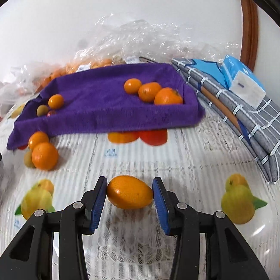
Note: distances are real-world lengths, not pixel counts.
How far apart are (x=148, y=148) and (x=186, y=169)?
5.5 centimetres

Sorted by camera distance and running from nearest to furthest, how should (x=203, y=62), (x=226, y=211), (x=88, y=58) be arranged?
(x=226, y=211)
(x=203, y=62)
(x=88, y=58)

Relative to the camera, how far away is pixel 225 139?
6.70 inches

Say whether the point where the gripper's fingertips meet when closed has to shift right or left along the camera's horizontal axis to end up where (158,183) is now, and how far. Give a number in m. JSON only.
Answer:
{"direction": "right", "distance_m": 0.024}

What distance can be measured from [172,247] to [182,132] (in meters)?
0.145

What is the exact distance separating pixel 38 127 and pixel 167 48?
16.68 inches

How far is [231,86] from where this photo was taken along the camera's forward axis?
21.3 cm

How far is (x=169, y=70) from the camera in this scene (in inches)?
10.94

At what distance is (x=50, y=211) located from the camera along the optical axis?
0.107 meters

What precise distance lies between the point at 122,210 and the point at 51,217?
0.232ft

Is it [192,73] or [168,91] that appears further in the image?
[192,73]

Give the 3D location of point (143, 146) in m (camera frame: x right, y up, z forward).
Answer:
(0.004, -0.008, 0.170)

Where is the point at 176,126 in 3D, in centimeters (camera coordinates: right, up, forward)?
(5.1, 1.9, 17.9)

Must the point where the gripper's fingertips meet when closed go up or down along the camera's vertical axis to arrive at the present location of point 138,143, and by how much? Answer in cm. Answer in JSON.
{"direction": "up", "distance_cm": 3.9}

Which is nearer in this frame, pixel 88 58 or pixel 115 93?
pixel 115 93

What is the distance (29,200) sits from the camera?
11.2 cm

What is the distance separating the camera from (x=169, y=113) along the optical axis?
6.57 inches

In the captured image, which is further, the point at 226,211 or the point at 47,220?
the point at 226,211

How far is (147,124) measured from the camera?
6.94 inches

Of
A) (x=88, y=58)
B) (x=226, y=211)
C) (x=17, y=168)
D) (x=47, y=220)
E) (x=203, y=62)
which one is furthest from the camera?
(x=88, y=58)

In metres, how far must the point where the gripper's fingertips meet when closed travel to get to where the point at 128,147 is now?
0.054

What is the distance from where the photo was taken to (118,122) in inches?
6.85

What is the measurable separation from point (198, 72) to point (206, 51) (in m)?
0.272

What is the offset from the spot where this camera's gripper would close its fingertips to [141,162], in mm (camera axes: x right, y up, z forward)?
(10, 17, 26)

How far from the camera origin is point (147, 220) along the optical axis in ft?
0.350

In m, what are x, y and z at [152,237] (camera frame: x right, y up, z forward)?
(0.013, -0.086, 0.094)

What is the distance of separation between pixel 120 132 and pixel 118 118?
0.081ft
